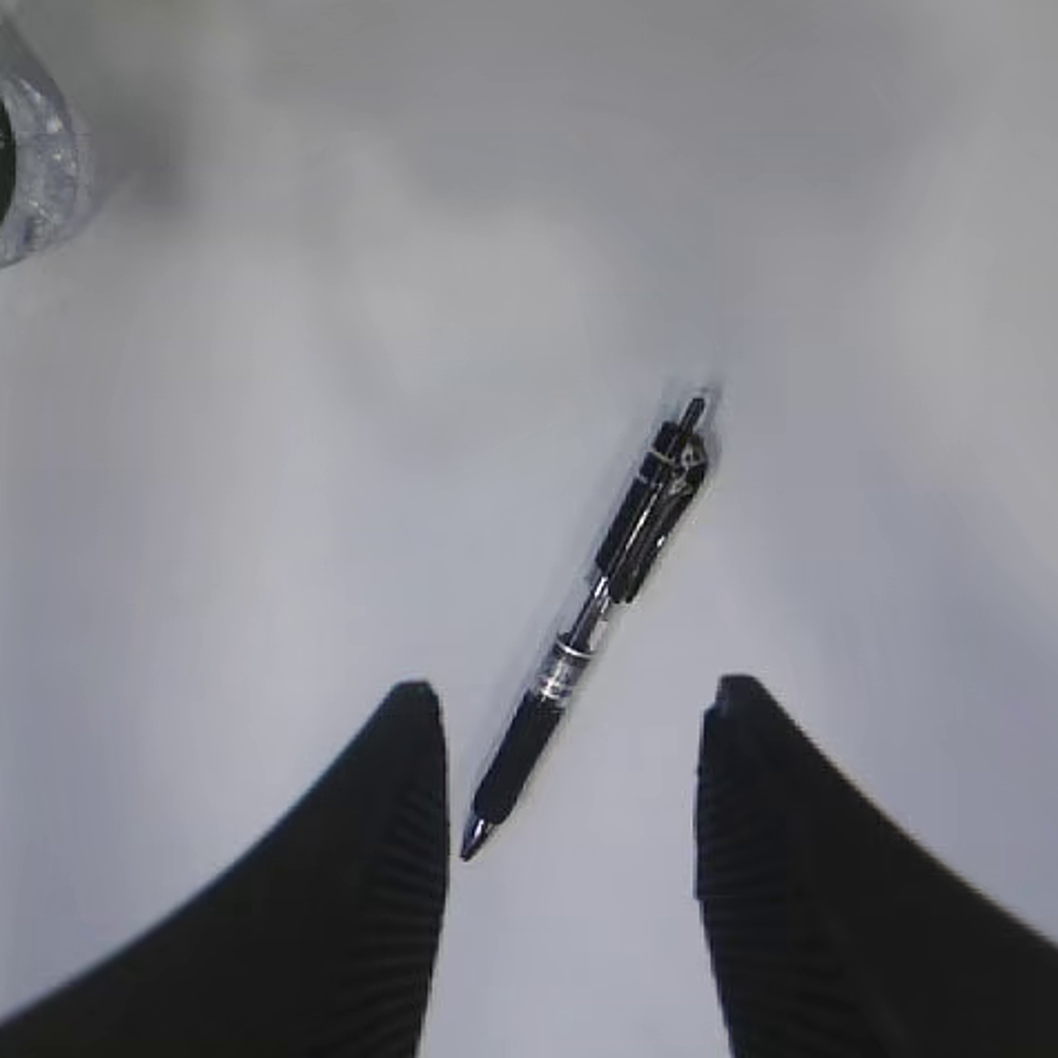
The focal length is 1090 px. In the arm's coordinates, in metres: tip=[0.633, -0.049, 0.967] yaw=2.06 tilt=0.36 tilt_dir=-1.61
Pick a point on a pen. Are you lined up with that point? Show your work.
Pen: pixel (609, 604)
Spot straight below the gripper: (758, 423)
Offset right in the image ≈ -0.036 m
Offset up in the image ≈ -0.050 m
Image right, in the arm's axes = (cos(yaw), sin(yaw)) = (cos(2.06), sin(2.06)) = (-0.470, 0.883)
Image up, in the arm's axes = (-sin(yaw), cos(yaw)) = (-0.883, -0.470)
Move = offset right * image right + offset up * image up = -0.036 * (-0.470, 0.883) + (-0.050) * (-0.883, -0.470) = (0.061, -0.008) m
Goal = tip + move = (0.633, -0.049) + (0.061, -0.008) = (0.694, -0.057) m
Distance to move = sqrt(0.061^2 + (-0.008)^2) = 0.062 m
Lined up (within 0.02 m)? 0.062 >= 0.02, so no
